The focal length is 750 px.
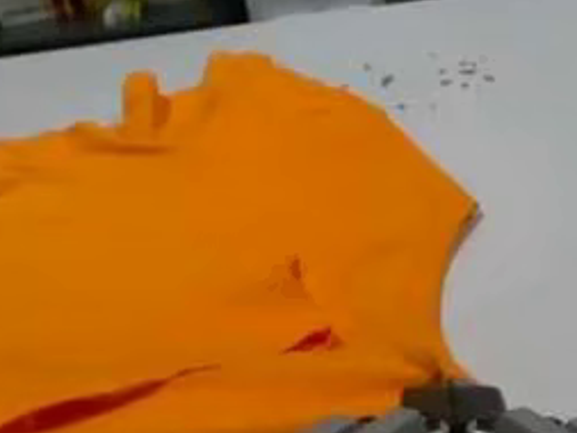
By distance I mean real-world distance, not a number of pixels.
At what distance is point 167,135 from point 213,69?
0.079 meters

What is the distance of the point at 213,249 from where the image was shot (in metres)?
0.384

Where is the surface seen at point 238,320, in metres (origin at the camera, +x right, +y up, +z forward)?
(-0.021, -0.045, 0.333)

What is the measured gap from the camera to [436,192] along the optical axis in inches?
14.89

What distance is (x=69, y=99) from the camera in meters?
0.594

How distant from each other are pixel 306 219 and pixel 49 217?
0.151 meters

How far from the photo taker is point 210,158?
0.457 m

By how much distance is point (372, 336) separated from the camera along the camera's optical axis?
30.3cm

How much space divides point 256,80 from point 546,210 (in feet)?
0.761

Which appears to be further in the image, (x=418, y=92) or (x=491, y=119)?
(x=418, y=92)

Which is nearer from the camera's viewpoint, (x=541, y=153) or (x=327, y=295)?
(x=327, y=295)

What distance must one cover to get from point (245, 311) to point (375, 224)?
0.078 m

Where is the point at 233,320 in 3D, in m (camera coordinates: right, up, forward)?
(-0.022, -0.045, 0.334)

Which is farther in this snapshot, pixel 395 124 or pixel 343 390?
pixel 395 124

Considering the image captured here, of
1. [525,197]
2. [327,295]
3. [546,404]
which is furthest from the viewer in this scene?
[525,197]

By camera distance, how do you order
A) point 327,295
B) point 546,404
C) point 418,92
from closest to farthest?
point 546,404, point 327,295, point 418,92

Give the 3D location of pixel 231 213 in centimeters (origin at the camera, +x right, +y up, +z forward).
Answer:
(-2.9, 0.2, 40.8)

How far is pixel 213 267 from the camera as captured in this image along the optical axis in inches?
14.60

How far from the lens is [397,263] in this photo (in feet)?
1.120

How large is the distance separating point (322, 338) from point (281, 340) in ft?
0.057

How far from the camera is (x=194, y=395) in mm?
267

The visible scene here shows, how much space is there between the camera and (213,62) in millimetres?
549

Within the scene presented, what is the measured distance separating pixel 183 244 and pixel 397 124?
153 millimetres
